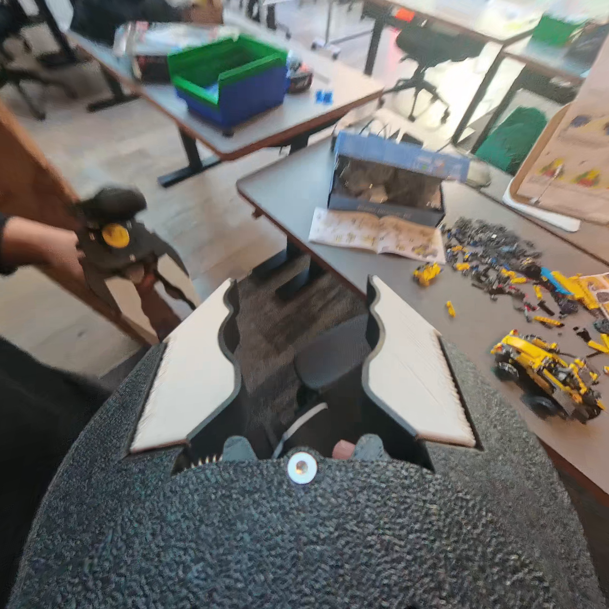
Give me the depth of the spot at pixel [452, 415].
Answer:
0.066 m
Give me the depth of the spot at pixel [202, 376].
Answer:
0.076 m
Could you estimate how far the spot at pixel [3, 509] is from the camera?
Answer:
0.169 m
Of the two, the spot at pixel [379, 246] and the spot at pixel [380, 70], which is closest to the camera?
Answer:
The spot at pixel [379, 246]
